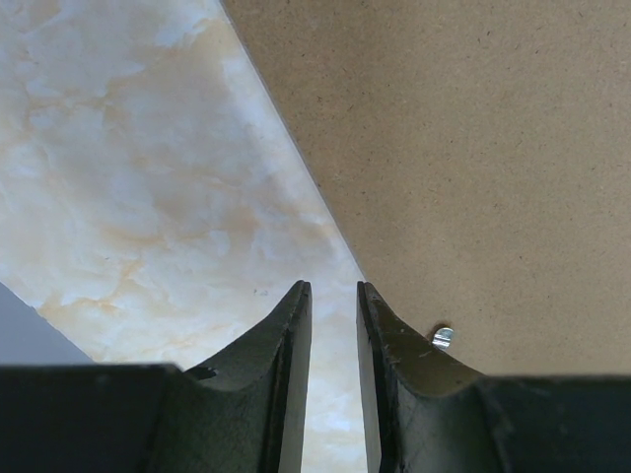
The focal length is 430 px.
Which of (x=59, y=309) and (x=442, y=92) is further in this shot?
(x=59, y=309)

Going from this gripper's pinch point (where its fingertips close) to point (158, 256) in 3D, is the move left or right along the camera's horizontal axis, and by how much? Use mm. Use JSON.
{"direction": "left", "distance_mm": 70}

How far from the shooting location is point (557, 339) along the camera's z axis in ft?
0.603

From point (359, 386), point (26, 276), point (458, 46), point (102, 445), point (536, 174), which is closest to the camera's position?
point (102, 445)

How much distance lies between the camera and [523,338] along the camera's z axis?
0.607 ft

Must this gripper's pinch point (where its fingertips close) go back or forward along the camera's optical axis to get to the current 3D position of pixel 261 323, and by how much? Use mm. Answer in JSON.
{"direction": "back", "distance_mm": 45}

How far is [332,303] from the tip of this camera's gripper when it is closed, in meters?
0.034

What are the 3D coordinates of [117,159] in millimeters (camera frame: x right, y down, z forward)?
(-69, -27, 151)

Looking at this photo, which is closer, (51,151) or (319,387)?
(51,151)

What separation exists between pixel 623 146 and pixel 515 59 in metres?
0.048

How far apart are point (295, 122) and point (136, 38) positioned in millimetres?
52

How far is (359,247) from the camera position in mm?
164

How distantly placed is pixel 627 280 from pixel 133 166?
19.2 centimetres

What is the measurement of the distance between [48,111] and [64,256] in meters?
0.063

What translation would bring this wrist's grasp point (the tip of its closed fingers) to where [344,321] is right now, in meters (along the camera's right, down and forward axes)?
(0.007, 0.018, 0.039)

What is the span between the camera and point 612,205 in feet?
0.473

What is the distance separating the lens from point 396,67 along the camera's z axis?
0.125 meters

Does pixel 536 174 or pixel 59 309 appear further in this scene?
pixel 59 309

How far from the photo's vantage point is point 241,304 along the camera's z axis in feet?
0.611

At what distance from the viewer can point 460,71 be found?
12.4 cm

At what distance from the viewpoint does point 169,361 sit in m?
0.213

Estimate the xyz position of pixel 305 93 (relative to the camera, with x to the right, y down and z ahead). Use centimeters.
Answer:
(-0.3, -4.4, 13.2)

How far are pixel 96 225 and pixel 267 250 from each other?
6.7 cm

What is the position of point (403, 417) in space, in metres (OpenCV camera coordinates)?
(0.014, 0.029, 0.066)

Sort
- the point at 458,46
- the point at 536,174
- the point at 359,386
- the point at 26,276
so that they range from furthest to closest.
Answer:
the point at 359,386, the point at 26,276, the point at 536,174, the point at 458,46

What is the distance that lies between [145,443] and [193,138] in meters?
0.123

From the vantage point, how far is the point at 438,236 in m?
0.157
